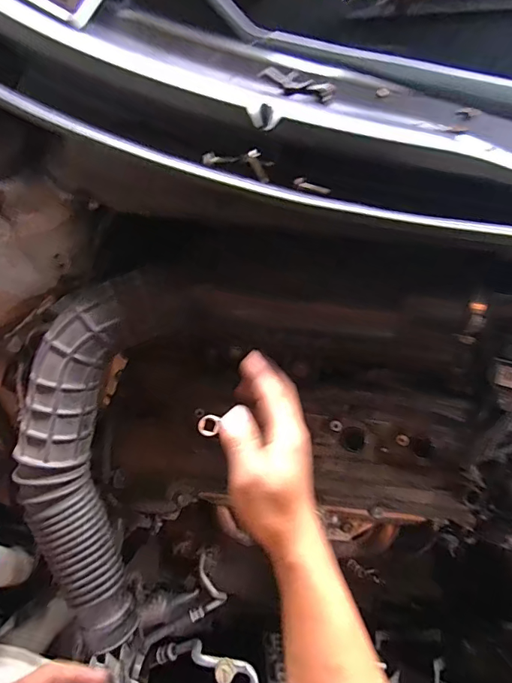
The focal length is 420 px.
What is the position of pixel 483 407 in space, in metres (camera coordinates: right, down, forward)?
(0.247, 0.072, 0.458)

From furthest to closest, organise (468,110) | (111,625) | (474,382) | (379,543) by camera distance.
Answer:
(379,543), (474,382), (111,625), (468,110)

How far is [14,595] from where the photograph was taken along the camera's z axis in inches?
21.84

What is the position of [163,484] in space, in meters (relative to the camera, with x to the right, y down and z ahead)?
(-0.111, 0.171, 0.503)

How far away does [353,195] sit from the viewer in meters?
0.406

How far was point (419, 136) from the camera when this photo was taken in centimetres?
38.9

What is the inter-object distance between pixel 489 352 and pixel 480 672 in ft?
1.506

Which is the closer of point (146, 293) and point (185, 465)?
point (146, 293)

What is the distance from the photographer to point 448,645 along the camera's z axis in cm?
62.1

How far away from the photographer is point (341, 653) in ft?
0.981

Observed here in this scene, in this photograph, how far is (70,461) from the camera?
41.9cm

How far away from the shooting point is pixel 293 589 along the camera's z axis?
0.319 meters

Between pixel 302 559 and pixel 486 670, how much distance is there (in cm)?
47.4

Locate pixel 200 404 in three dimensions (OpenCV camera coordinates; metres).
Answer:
(-0.065, 0.074, 0.496)

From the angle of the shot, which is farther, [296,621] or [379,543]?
[379,543]

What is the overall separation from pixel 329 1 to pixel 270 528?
0.471 meters

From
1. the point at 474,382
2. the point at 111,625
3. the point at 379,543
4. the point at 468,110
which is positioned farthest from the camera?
the point at 379,543

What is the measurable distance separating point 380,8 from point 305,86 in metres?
0.088

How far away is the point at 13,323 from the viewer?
0.583 meters

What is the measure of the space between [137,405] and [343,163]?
0.340 meters

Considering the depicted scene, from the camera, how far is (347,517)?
572 mm

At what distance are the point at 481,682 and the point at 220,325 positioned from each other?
590mm

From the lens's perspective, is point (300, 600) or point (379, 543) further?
point (379, 543)
